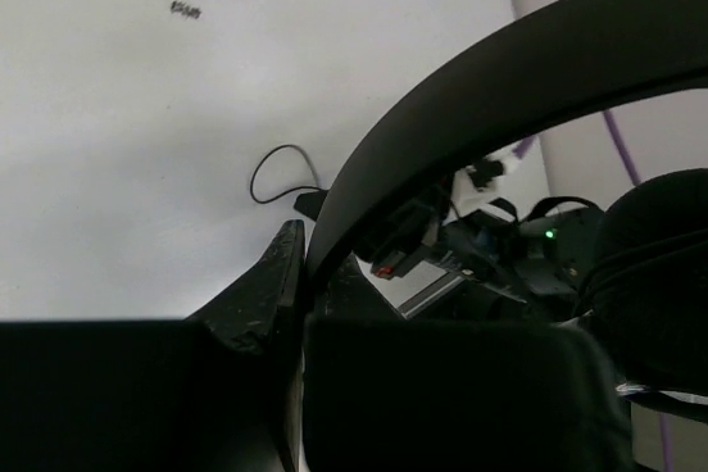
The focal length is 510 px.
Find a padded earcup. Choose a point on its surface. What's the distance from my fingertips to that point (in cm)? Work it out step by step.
Where the fingertips would meet: at (316, 236), depth ≈ 14.9 cm
Padded earcup: at (666, 290), depth ≈ 14.9 cm
Ahead = object depth - fingertip depth = 14.9 - 14.9 = 0.0 cm
Right of the fingertips ≈ 10.4 cm
Down from the fingertips ≈ 1.6 cm
Total distance = √(ahead² + right² + down²) = √(0.0² + 10.4² + 1.6²) = 10.5 cm
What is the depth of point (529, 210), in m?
0.823
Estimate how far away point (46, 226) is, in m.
0.387
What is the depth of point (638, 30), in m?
0.061
